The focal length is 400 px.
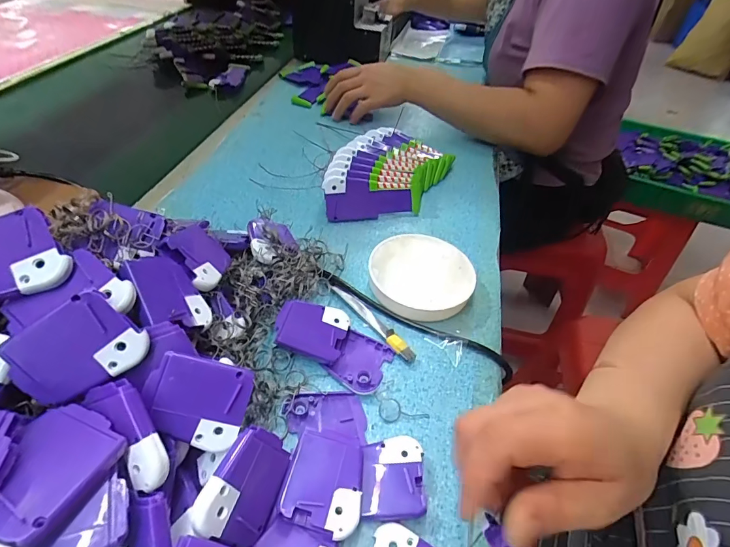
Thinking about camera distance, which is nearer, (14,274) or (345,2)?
(14,274)

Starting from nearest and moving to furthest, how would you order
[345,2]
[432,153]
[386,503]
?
[386,503], [432,153], [345,2]

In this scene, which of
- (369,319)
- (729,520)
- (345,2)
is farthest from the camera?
(345,2)

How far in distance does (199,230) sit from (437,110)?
0.461 metres

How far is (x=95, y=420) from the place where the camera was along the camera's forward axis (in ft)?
0.715

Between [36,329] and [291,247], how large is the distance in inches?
8.96

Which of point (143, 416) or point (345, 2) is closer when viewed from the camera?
point (143, 416)

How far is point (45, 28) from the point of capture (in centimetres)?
98.6

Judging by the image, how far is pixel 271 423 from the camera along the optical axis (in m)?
0.314

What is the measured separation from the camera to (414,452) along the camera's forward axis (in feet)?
0.963

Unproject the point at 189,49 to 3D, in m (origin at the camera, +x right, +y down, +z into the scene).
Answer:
(-0.354, -0.451, 0.805)

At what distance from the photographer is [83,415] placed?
218 mm

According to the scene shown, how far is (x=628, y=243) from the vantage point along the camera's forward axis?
1.531 meters

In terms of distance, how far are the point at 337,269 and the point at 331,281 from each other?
0.020 metres

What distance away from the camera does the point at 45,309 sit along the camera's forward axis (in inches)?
9.46

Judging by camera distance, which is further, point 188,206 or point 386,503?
point 188,206

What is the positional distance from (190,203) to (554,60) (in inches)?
19.77

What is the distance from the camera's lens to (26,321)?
0.238 metres

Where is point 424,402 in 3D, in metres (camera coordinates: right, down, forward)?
(0.050, 0.109, 0.337)

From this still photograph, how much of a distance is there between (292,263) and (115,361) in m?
0.182

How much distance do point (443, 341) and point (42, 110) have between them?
0.841m

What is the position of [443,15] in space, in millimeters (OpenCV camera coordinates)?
(203, -671, 1043)

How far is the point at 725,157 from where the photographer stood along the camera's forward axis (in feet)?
3.664
